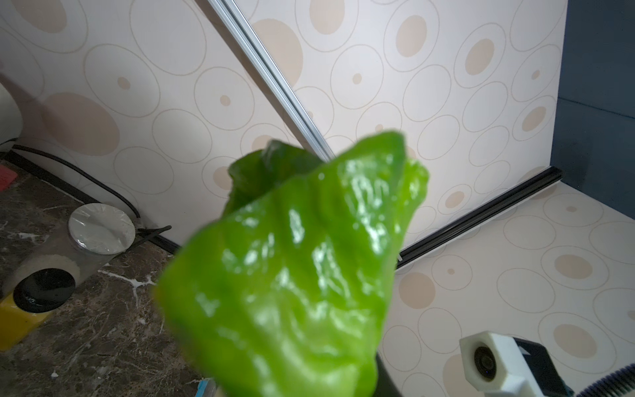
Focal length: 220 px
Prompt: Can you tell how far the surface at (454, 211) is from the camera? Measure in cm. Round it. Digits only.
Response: 69

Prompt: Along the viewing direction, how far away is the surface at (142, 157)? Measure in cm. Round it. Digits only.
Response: 44

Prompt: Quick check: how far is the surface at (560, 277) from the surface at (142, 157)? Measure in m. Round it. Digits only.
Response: 0.96

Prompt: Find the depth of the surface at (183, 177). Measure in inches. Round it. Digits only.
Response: 19

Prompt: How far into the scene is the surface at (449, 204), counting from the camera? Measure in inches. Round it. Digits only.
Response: 26

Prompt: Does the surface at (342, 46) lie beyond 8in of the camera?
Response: yes

